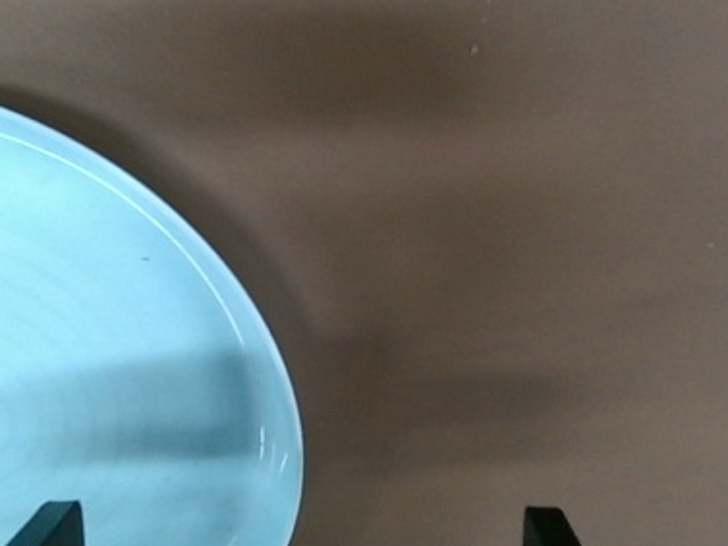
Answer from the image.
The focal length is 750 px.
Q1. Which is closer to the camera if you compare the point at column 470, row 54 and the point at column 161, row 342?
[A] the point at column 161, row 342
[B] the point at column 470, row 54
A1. B

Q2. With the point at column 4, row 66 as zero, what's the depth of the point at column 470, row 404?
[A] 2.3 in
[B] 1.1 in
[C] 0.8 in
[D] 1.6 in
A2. D

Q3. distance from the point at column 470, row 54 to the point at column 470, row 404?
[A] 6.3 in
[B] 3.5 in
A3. B

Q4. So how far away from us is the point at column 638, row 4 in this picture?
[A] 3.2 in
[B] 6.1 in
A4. B

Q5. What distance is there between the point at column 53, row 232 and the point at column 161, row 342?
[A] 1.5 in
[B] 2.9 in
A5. A

